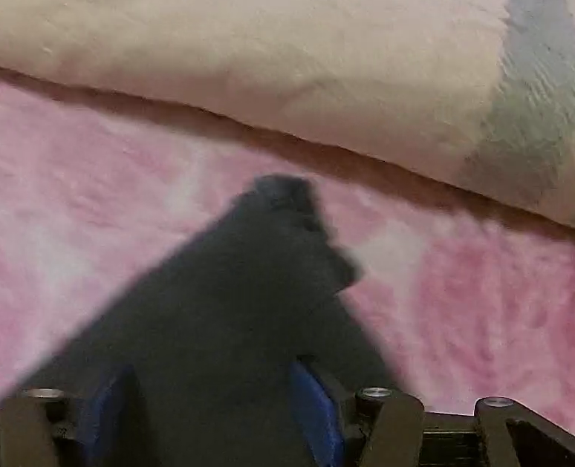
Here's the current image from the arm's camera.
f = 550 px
What's the camera's distance to the point at (93,46)? That's 17 in.
Find the distance between the point at (170,65) and the camera. 17 in.
Guess how far the point at (161,48) is from the lens. That's 17 in.
what depth is the point at (336,121) at Depth: 16 in.
Checking: how far is the point at (258,69) from my camera right now? Looks like 16 in.
does the point at (368,174) exceed 40 in in distance from the camera No.
Checking: how far is the point at (336,138) from my camera right now? Estimated at 17 in.
